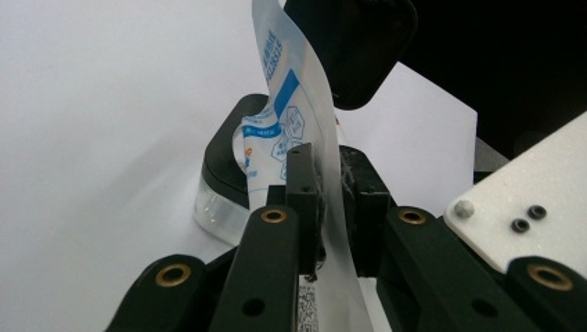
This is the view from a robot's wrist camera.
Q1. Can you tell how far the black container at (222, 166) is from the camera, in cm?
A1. Looks like 15.7 cm.

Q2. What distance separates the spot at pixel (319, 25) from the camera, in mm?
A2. It's roughly 175 mm from the lens.

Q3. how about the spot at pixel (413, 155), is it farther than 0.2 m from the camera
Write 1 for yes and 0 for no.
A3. 1

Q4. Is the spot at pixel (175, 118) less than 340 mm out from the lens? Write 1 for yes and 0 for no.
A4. 1

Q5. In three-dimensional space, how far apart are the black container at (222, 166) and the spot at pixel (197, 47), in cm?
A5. I'd say 21.4 cm.

